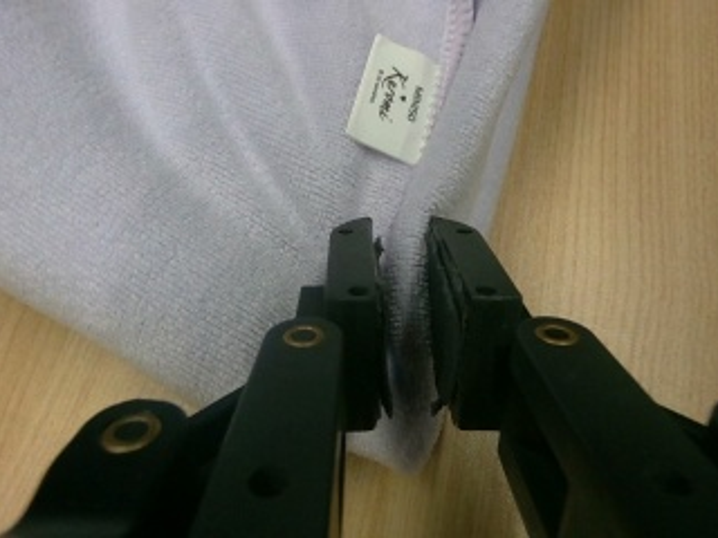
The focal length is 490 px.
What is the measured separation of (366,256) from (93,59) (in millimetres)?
107

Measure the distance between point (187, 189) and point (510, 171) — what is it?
8.8 cm

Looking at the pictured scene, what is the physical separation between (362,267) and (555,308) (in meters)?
0.058

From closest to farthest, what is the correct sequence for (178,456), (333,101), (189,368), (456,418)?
(178,456) → (456,418) → (189,368) → (333,101)

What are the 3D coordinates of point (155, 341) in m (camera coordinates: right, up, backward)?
(-0.045, -0.016, -0.109)

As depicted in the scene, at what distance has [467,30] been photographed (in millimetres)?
128

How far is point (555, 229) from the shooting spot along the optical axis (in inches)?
5.06

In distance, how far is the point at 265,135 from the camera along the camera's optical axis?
13.0 cm

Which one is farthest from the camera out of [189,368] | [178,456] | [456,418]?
[189,368]

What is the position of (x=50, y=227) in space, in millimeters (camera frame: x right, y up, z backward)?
(-80, 11, -126)

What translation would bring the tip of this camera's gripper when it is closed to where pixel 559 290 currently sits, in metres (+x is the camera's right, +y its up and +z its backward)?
(0.039, -0.003, -0.011)

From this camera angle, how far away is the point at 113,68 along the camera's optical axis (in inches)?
5.49

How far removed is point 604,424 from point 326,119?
102 mm

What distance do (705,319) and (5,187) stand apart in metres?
0.184

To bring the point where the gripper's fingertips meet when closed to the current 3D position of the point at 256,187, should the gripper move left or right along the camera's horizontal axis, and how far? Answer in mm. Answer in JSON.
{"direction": "left", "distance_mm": 38}

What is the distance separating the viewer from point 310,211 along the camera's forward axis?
122mm

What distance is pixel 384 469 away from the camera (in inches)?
4.14

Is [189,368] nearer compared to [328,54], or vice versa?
[189,368]

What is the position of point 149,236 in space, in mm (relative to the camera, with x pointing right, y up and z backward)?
(-51, 8, -119)

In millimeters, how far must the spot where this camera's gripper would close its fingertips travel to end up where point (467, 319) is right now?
37

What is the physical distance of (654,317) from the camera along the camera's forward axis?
0.384 feet

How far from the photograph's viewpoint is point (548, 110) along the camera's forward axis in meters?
0.143

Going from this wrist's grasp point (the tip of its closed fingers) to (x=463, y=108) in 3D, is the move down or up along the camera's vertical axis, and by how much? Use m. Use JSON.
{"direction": "up", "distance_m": 0.039}

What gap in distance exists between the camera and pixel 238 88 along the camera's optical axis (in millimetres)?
135

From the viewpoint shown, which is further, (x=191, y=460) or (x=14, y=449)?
(x=14, y=449)

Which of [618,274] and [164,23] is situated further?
[164,23]
